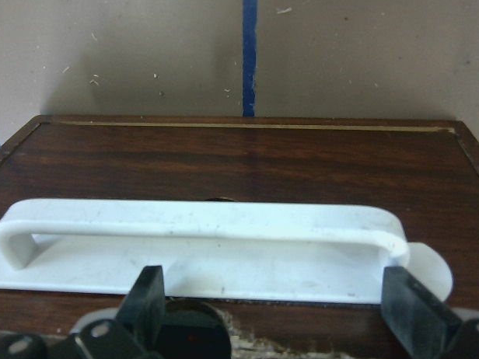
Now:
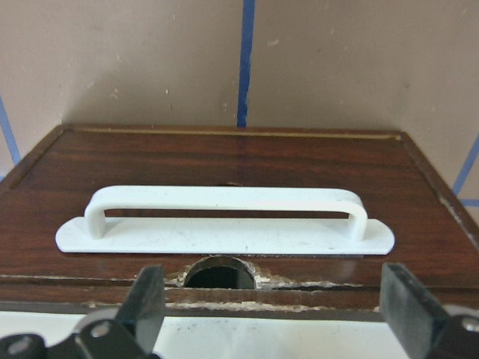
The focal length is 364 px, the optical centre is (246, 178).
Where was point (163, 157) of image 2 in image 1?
[147, 159]
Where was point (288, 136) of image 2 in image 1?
[307, 129]
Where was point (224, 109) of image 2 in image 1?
[226, 95]
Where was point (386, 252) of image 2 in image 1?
hidden
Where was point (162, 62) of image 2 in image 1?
[145, 39]
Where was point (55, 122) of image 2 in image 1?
[33, 113]
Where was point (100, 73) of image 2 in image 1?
[75, 55]
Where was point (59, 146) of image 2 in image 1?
[30, 145]
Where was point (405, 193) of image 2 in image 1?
[461, 215]
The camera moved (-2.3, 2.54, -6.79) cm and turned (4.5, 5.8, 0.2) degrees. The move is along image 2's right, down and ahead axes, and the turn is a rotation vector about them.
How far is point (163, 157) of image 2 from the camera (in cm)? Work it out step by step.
Same point in image 1: (147, 159)
Lens distortion: small
With the camera's turn undone = (147, 159) rotated by (-4.5, -5.8, -0.2) degrees = (106, 188)
Disparity in x = 106 - 163 = -57 px
Pixels from centre = 106 - 246 = -140 px
Depth = (focal length * move right - pixels from centre * move ahead) / disparity = (364 * (-2.3) - (-140) * (-6.79)) / (-57) = (-837.2 - 950.6) / (-57) = -1787.8 / (-57) = 31.4 cm
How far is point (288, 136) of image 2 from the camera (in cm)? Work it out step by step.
Same point in image 1: (307, 129)
Lens distortion: small
With the camera's turn undone = (307, 129) rotated by (-4.5, -5.8, -0.2) degrees = (269, 158)
Disparity in y = 158 - 136 = 22 px
Pixels from centre = 158 - 178 = -20 px
Depth = (focal length * move down - pixels from centre * move ahead) / disparity = (364 * 2.54 - (-20) * (-6.79)) / 22 = (924.56 - 135.8) / 22 = 788.76 / 22 = 35.9 cm
